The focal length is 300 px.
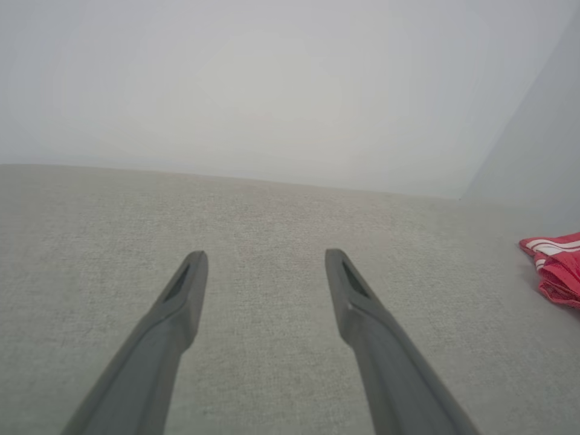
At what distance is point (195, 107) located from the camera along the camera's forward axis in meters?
0.467

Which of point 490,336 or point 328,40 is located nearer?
point 490,336

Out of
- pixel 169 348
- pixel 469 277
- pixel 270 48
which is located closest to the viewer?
pixel 169 348

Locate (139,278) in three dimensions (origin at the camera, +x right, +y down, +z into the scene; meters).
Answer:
(-0.122, 0.050, 0.232)

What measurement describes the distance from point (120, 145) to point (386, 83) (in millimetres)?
478

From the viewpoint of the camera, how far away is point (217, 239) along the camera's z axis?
28.6cm

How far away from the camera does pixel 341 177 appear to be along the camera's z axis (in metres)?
0.636

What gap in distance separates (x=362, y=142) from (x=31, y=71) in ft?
1.833

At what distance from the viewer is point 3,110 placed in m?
0.387

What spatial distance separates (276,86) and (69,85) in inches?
12.24

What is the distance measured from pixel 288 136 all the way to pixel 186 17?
0.246m

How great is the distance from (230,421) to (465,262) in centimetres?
27.6

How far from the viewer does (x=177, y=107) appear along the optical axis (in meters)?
0.459

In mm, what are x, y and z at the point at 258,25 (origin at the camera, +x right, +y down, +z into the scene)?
(-47, -285, 425)

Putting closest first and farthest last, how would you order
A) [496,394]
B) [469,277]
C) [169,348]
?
1. [169,348]
2. [496,394]
3. [469,277]

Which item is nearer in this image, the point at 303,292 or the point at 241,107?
the point at 303,292

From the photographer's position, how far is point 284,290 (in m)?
0.250

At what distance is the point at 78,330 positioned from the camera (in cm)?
19.1

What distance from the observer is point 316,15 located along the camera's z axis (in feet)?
1.441

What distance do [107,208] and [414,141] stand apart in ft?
1.933

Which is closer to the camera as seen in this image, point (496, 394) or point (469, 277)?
point (496, 394)

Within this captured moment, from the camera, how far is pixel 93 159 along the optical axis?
464 millimetres

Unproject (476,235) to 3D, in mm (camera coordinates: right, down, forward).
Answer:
(228, 22, 373)
